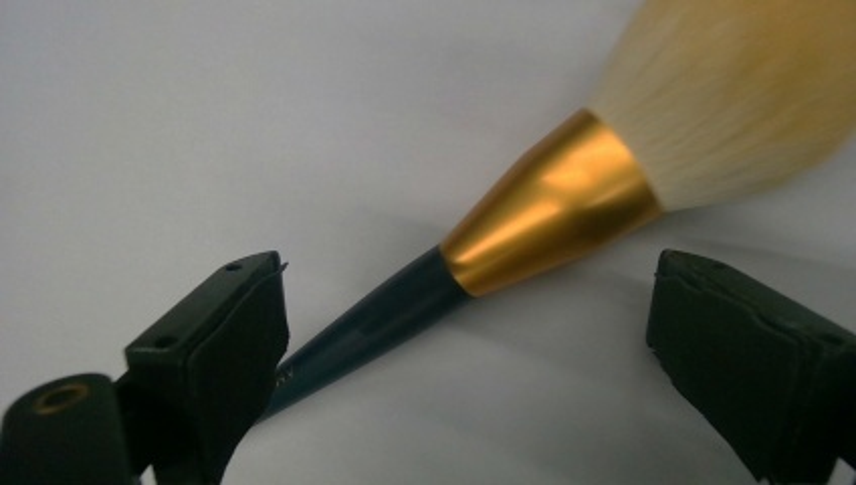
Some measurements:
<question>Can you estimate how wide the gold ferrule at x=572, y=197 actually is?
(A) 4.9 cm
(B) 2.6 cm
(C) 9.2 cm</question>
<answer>(B)</answer>
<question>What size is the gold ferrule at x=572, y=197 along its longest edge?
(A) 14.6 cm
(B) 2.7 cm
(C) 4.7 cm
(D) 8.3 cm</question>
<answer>(C)</answer>
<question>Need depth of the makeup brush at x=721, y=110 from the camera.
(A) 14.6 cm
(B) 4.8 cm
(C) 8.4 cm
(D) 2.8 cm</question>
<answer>(C)</answer>
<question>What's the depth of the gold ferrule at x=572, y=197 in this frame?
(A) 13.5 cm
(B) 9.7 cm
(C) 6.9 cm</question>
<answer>(B)</answer>
